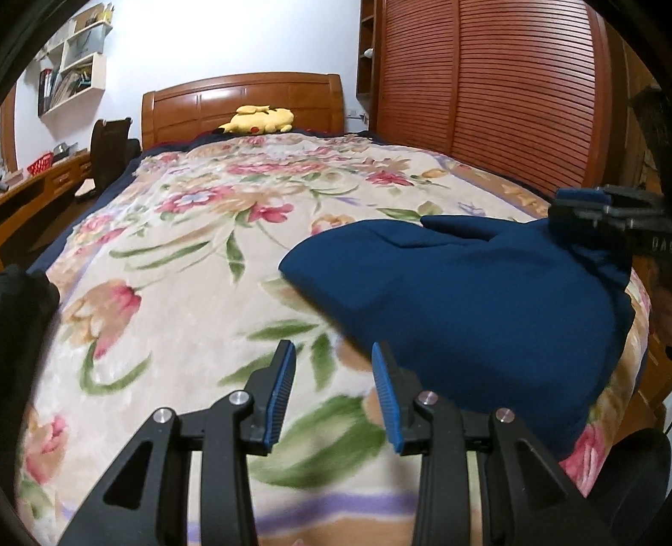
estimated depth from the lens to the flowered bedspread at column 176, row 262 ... 33.6 cm.
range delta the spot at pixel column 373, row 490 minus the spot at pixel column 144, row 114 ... -107.0 cm.
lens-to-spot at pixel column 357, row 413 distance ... 16.8 cm.
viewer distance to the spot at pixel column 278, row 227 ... 43.8 cm.
